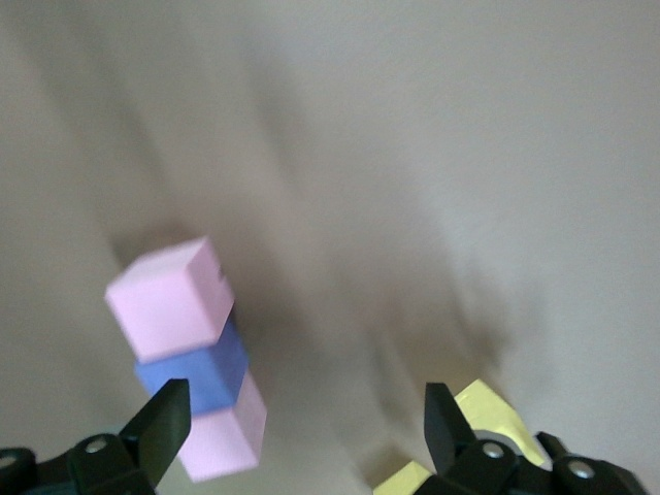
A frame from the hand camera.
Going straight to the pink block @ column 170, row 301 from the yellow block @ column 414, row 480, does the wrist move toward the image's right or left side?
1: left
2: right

1

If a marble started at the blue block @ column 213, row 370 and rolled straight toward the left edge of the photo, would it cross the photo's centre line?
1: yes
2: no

2

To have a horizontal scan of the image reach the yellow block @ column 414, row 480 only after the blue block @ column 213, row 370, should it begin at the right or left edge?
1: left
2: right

1

